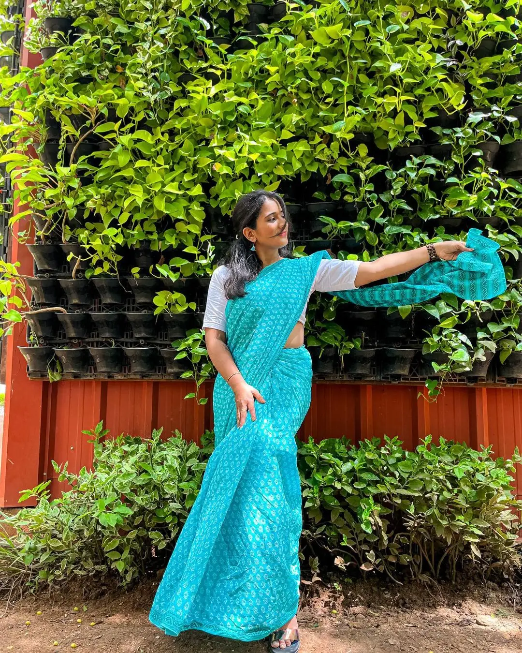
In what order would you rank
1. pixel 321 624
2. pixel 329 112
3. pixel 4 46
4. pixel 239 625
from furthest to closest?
pixel 4 46 → pixel 329 112 → pixel 321 624 → pixel 239 625

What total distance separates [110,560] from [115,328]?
47.2 inches

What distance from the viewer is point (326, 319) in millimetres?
2408

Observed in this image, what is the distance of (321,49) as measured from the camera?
7.91 ft

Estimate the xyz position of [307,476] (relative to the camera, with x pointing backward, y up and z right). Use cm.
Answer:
(-220, -73, 22)

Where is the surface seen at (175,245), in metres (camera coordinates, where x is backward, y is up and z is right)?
(-2.49, 0.45, -0.47)

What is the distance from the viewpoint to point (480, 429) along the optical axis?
2.43 meters

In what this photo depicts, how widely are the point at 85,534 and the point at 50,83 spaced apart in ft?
7.99

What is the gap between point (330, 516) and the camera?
2.11 meters

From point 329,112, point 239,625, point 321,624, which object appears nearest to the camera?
point 239,625

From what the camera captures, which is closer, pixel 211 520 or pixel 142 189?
pixel 211 520

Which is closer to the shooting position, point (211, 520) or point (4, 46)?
point (211, 520)

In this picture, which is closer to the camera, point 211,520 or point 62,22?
point 211,520

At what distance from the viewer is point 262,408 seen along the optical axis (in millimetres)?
1780

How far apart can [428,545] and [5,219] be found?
11.4 ft

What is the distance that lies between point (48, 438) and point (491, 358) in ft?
8.54

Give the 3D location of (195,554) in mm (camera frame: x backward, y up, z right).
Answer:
(-1640, -824, -239)

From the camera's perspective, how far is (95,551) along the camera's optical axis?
84.6 inches

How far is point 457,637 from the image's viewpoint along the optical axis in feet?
5.98

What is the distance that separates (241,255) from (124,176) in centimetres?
102

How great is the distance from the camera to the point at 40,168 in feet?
8.40

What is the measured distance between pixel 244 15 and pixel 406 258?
1.81m

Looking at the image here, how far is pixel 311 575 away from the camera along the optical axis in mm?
2160
